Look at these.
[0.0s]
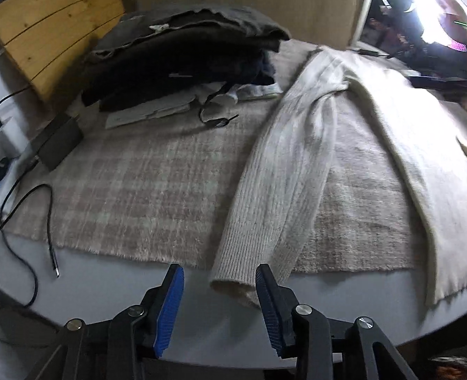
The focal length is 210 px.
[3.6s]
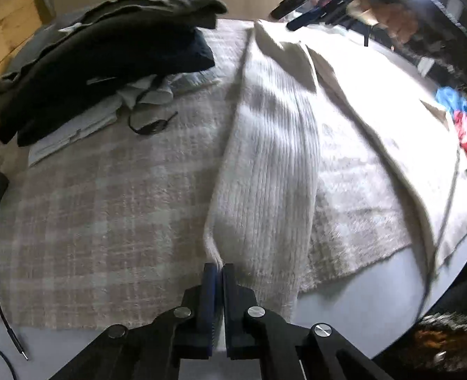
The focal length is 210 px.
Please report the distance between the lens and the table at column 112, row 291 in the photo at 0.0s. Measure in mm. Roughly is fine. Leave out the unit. 145
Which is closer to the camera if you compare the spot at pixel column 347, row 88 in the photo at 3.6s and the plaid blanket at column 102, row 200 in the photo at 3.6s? plaid blanket at column 102, row 200 in the photo at 3.6s
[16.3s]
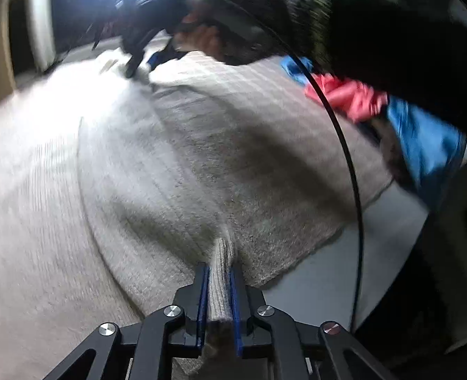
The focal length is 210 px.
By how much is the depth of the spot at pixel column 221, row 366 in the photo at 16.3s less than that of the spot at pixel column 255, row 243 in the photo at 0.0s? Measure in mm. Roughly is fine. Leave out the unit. 62
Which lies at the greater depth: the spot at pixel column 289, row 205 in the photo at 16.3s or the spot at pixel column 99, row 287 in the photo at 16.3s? spot at pixel column 289, row 205 in the photo at 16.3s
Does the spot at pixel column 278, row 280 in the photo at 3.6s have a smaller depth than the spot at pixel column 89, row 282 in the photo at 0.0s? yes
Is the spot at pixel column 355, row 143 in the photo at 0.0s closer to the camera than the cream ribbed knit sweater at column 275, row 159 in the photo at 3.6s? no
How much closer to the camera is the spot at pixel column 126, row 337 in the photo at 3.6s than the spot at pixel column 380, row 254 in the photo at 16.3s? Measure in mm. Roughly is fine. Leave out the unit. 114
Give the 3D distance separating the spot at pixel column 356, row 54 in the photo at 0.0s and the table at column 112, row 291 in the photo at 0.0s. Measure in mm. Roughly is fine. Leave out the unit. 772
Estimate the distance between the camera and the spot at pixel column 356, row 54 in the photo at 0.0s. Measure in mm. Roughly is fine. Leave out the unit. 477
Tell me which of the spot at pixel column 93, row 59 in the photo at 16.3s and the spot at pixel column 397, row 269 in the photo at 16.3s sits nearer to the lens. spot at pixel column 397, row 269 in the photo at 16.3s
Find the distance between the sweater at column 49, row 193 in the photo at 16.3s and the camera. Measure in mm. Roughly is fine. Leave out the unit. 145
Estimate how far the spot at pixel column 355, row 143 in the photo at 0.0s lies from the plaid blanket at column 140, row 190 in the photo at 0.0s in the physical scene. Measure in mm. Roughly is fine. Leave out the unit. 265
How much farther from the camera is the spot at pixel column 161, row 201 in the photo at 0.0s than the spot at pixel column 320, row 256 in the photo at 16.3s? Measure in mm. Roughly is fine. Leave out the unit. 33
